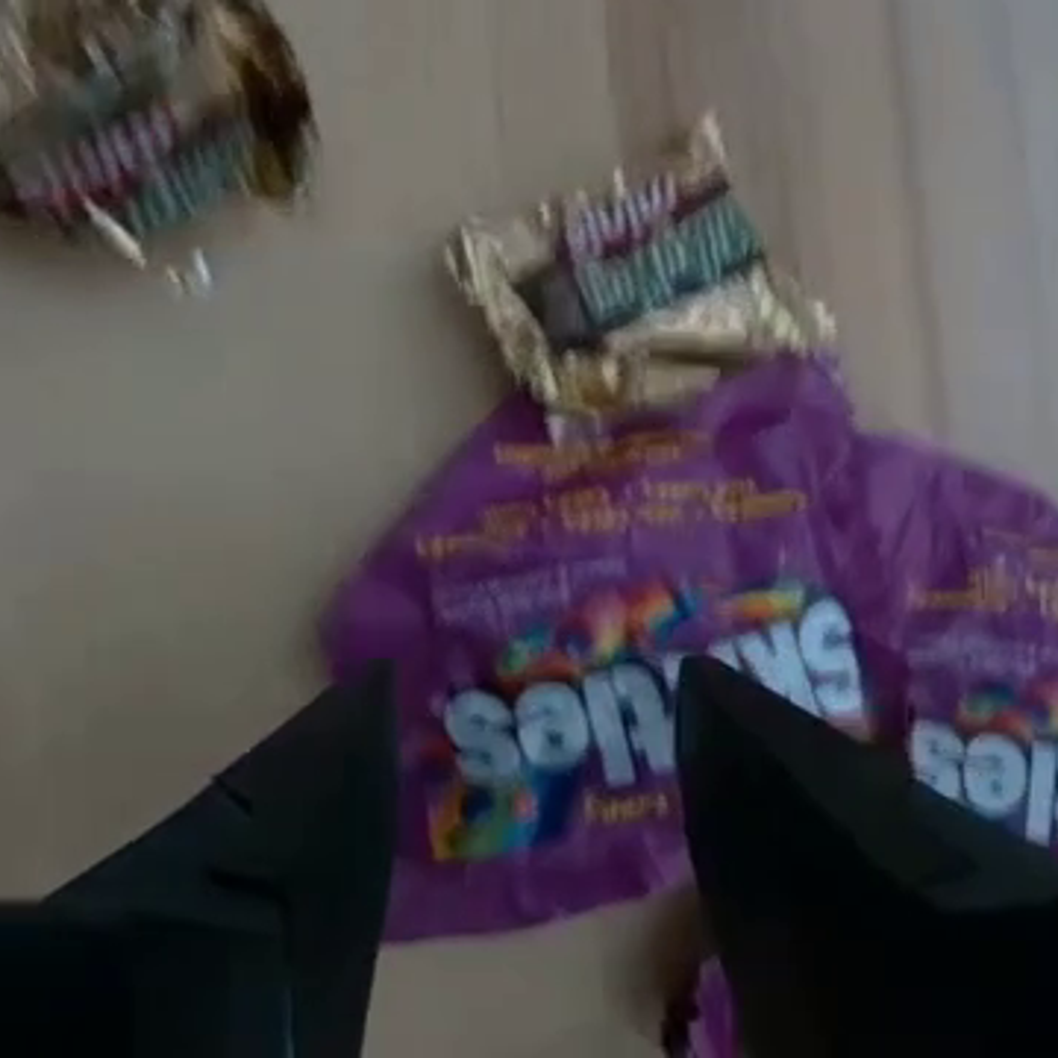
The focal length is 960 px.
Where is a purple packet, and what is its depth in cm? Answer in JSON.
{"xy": [586, 559], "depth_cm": 12.5}
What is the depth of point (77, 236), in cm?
10.7
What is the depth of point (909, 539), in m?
0.144
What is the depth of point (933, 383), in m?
0.152
